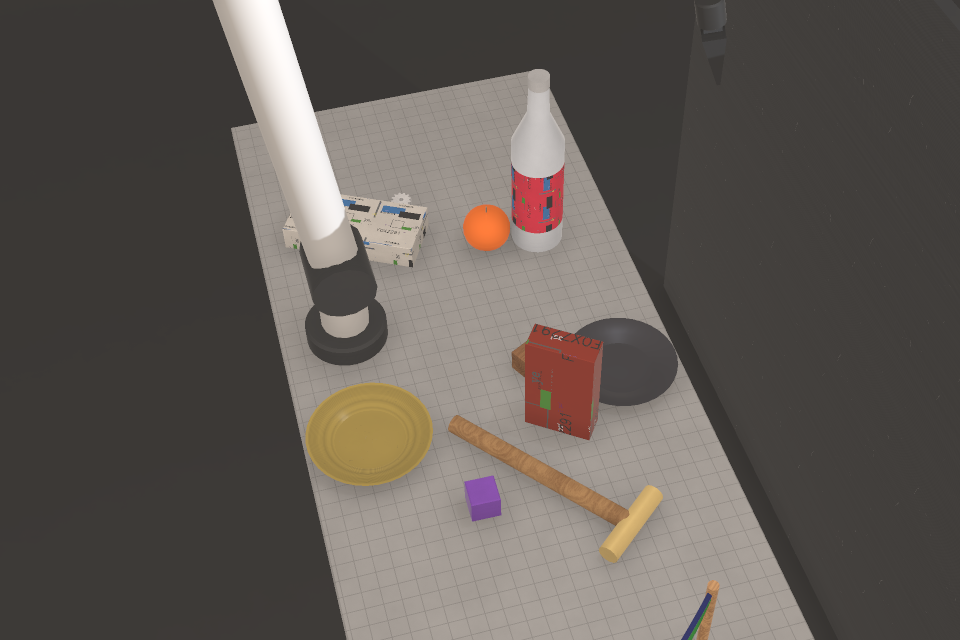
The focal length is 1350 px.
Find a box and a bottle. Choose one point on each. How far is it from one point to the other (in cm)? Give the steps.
Box: at (562, 381), depth ≈ 170.6 cm
Bottle: at (537, 171), depth ≈ 188.5 cm
Offset across the image ≈ 28.7 cm
Depth offset = 188.5 - 170.6 = 17.9 cm
Distance = √(offset across the image² + depth offset²) = √(28.7² + 17.9²) = 33.8 cm
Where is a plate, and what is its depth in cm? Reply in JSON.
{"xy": [632, 360], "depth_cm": 186.1}
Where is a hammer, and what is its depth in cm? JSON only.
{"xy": [568, 488], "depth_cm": 170.1}
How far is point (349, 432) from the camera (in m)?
1.791
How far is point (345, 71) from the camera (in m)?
3.322
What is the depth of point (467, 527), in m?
1.694
